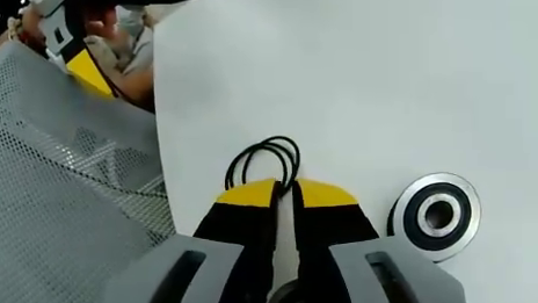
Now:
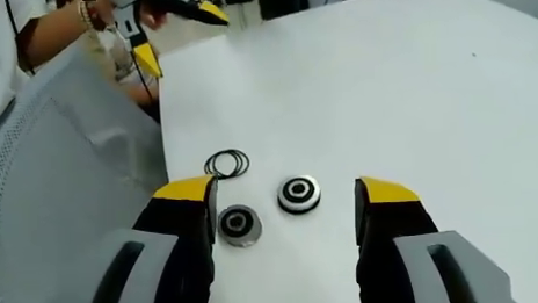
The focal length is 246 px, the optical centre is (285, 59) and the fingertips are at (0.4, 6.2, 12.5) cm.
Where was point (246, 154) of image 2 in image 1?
[293, 141]
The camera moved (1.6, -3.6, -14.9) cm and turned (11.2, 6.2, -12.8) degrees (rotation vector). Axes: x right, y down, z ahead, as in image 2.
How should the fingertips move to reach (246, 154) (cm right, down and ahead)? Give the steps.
Same point in image 1: (293, 141)
Lens distortion: too large to triangulate
Estimated depth ~ 28.4 cm
Right of the camera ~ -4.9 cm
Down from the camera ~ 11.8 cm
Offset = (right, down, depth) - fingertips = (-4.9, 11.8, 28.4) - (0.4, 6.2, 12.5) = (-5.3, 5.6, 15.9) cm
Is that point where the fingertips would close? no
